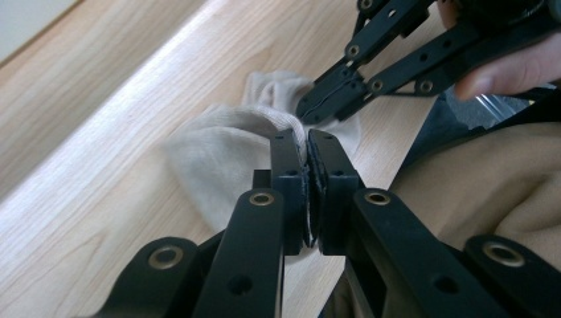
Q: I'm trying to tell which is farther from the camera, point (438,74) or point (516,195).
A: Point (516,195) is the farther one.
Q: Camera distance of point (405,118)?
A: Its depth is about 21.2 centimetres.
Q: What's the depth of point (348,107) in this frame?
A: Roughly 15.0 centimetres from the viewpoint.
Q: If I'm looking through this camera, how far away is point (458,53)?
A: Close to 11.9 centimetres.
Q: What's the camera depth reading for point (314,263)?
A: Around 17.6 centimetres.
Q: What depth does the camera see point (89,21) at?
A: Roughly 15.6 centimetres.
